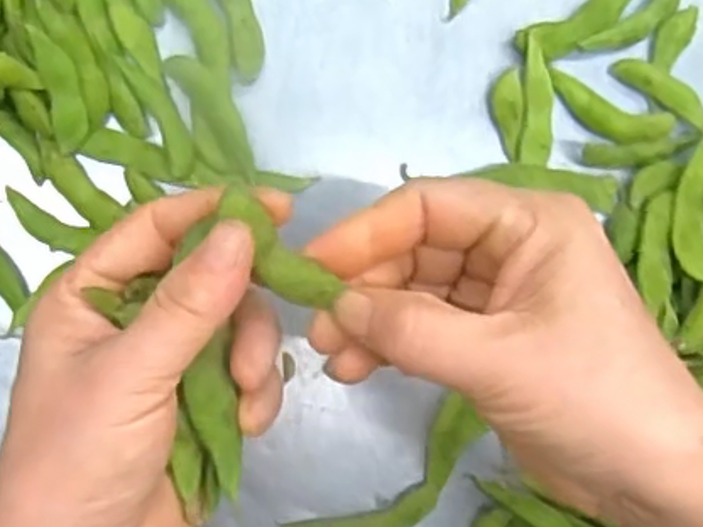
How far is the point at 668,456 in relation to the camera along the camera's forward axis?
0.840 feet

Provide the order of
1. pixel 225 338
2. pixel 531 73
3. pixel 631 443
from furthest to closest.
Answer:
pixel 531 73, pixel 225 338, pixel 631 443

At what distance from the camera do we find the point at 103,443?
0.245 metres

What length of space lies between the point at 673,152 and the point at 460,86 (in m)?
0.101

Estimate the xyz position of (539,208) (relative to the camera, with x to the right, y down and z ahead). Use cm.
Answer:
(5.3, -1.6, 27.3)

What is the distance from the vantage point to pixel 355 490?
1.371 ft

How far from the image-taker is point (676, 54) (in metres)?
0.429

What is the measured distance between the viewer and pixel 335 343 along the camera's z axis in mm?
281

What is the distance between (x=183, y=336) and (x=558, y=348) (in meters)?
0.099

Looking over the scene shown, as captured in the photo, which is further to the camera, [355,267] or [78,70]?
[78,70]

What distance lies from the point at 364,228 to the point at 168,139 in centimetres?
13.9

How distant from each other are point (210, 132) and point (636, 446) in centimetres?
21.4

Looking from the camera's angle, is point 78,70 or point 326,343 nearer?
point 326,343

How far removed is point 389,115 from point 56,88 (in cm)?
14.3

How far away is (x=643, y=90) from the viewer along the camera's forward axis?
1.401ft

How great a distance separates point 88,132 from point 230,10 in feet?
0.259

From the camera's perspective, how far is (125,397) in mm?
246

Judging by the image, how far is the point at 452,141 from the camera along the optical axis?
1.372 ft

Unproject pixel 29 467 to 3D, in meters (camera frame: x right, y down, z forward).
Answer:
(-0.085, 0.054, 0.249)

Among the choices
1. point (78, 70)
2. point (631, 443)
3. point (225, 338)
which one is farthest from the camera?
point (78, 70)

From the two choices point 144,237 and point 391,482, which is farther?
point 391,482

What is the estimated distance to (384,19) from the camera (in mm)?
415

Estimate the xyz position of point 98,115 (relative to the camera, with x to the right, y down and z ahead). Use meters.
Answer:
(-0.105, -0.062, 0.384)
